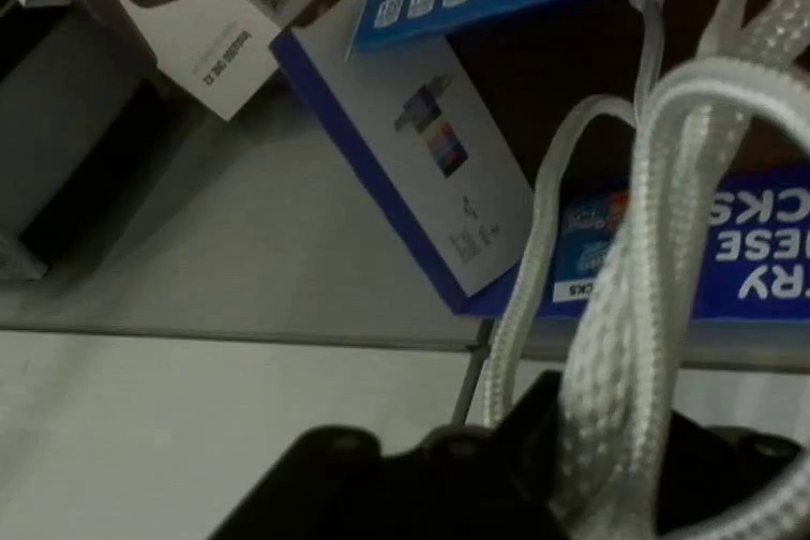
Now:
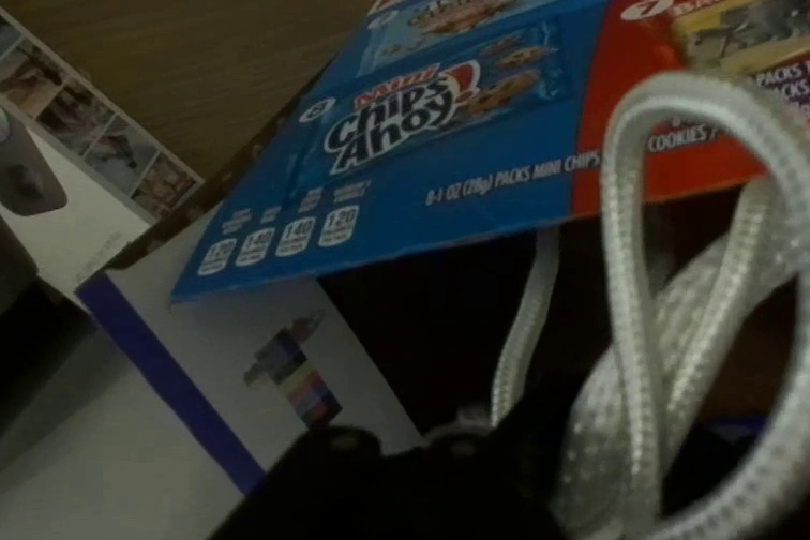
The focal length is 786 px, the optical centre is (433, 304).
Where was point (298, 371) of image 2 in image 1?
[434, 122]
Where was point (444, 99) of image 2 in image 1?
out of view
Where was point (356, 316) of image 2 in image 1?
[479, 78]
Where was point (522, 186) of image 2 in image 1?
out of view
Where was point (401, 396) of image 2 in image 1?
[514, 151]
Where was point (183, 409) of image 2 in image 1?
[349, 151]
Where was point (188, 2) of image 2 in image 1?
out of view
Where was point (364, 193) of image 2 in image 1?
out of view
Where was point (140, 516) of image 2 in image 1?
[274, 274]
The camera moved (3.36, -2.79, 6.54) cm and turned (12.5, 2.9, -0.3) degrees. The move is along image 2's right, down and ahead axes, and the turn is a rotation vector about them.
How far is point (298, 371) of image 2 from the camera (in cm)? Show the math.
In image 1: (434, 122)
Lens distortion: small
With the camera's turn undone = (434, 122) rotated by (-12.5, -2.9, 0.3) degrees = (395, 296)
Shift in x = 395 - 298 = 97 px
Pixels from centre = 395 - 433 = -38 px
Depth = (focal length * move right - pixels from centre * move ahead) / shift = (786 * 3.36 - (-38) * 6.54) / 97 = (2640.96 - (-248.52)) / 97 = 2889.48 / 97 = 29.8 cm
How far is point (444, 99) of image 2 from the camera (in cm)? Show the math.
In image 1: out of view, so can't triangulate
Depth ≈ 24.8 cm
